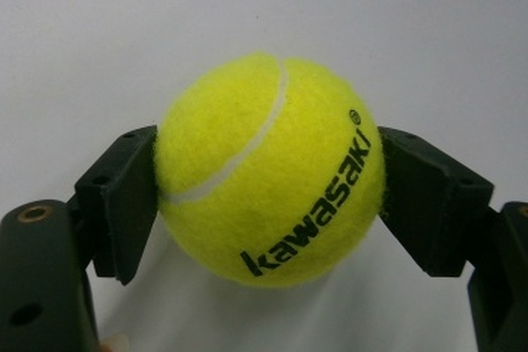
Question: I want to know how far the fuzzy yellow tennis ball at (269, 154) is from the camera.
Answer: 0.064 m

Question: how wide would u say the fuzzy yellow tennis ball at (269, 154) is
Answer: 0.057 m

